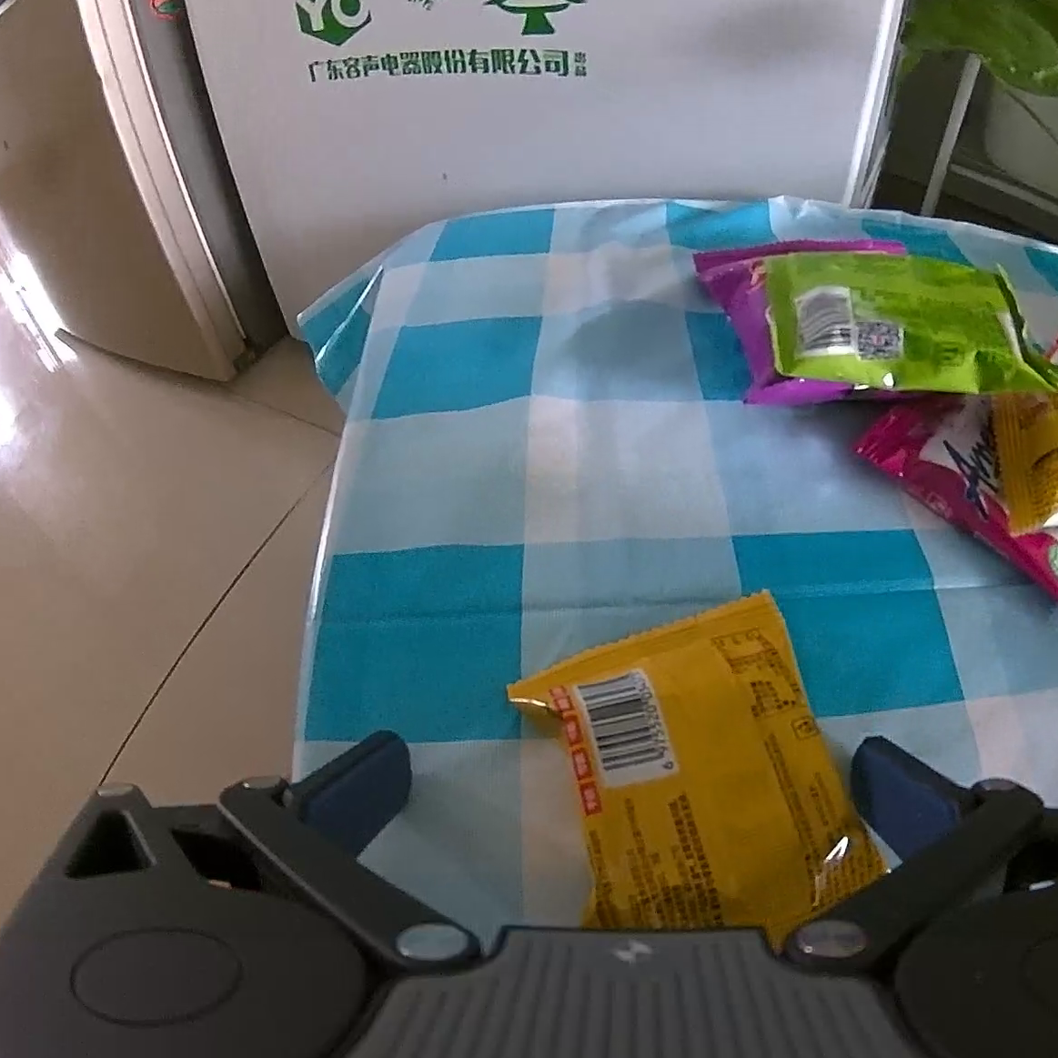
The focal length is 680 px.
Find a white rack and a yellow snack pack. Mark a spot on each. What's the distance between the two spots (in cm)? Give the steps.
White rack: pixel (953, 135), depth ~ 42.7 cm
Yellow snack pack: pixel (704, 772), depth ~ 13.5 cm
Offset across the image ~ 48.4 cm
Depth offset = 42.7 - 13.5 = 29.2 cm
Total distance = sqrt(offset across the image**2 + depth offset**2) = sqrt(48.4**2 + 29.2**2) = 56.5 cm
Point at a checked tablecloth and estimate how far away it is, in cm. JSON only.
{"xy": [549, 445], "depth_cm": 19.9}
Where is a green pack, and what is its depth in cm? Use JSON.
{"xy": [904, 327], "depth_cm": 16.0}
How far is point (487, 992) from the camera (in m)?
0.052
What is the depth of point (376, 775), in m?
0.119
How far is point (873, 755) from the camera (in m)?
0.123
